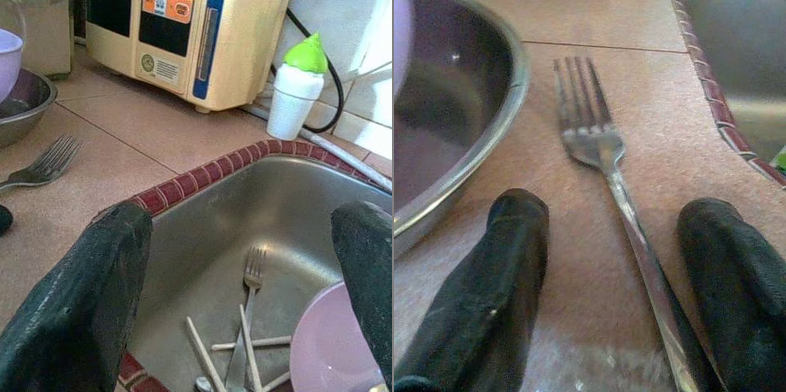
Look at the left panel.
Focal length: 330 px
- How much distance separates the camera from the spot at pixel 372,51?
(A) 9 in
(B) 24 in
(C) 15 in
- C
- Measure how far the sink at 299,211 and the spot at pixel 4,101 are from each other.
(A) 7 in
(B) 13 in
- B
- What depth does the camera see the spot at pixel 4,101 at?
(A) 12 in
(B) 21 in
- A
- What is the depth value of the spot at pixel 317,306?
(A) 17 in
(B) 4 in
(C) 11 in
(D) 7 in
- C
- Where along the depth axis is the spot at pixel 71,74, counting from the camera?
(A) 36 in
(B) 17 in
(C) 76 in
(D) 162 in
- B
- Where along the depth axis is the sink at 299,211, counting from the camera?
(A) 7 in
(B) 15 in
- B
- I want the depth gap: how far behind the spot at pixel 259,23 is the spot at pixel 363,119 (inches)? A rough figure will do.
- 3 in.
